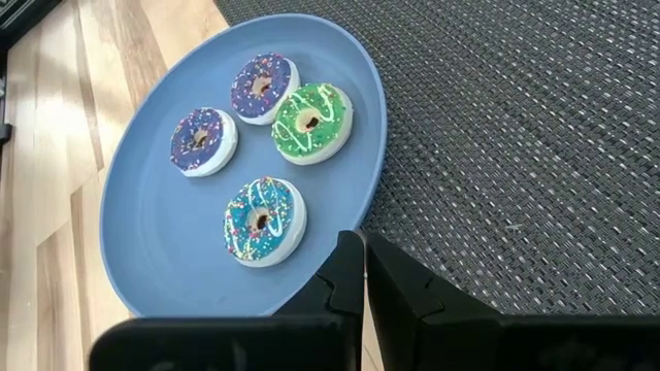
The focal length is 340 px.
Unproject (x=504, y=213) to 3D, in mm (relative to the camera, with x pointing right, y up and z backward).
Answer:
(77, -11, -147)

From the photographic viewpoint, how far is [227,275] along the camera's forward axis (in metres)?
0.186

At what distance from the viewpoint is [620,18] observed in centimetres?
16.0

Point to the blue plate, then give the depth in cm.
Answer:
[144,257], 20.5 cm

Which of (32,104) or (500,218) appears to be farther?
(32,104)

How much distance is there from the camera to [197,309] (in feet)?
0.584

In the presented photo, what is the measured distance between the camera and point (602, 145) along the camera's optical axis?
0.467ft

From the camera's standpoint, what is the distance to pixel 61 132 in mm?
339

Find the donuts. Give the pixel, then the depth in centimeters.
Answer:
(262, 218), 17.8 centimeters

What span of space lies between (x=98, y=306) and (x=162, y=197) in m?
0.084

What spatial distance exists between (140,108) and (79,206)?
10.5 cm

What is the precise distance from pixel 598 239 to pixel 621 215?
0.013 meters

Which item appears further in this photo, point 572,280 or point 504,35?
point 504,35

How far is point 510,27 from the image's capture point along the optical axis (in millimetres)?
181

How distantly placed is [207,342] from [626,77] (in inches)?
7.72

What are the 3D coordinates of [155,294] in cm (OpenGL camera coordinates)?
(-9.7, -5.9, -18.6)

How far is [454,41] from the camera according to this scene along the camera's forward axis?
192 millimetres

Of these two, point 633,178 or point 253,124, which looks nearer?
point 633,178

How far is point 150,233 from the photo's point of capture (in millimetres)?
216
